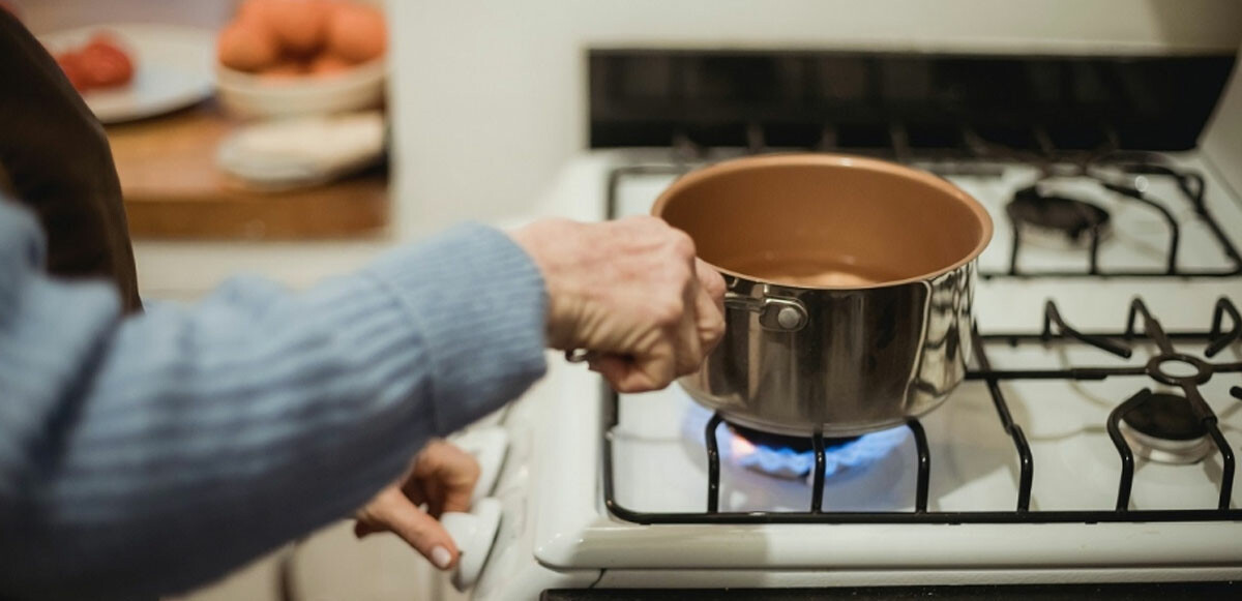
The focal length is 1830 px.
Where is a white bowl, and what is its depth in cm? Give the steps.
Location: (300, 91)
Opposite edges: (218, 96), (383, 87)
Apparent size = sqrt((383 - 218)^2 + (96 - 87)^2) = 165 px
True size ≈ 16.2 cm
Distance = focal length * true size / apparent size = 1830 * 16.2 / 165 = 179.7 cm
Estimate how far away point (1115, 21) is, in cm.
154.9
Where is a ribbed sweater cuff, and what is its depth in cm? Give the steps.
Location: (472, 318)
Opposite edges: (449, 231), (495, 408)
Apparent size = sqrt((495 - 449)^2 + (408 - 231)^2) = 183 px
True size ≈ 9.8 cm
Distance = focal length * true size / apparent size = 1830 * 9.8 / 183 = 98.0 cm
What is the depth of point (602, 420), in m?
1.242
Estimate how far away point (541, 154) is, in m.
1.607
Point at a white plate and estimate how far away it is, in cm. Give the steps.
Location: (153, 68)
Opposite edges: (43, 43), (213, 71)
Apparent size = sqrt((213 - 43)^2 + (71 - 43)^2) = 172 px
True size ≈ 18.2 cm
Distance = focal length * true size / apparent size = 1830 * 18.2 / 172 = 193.6 cm
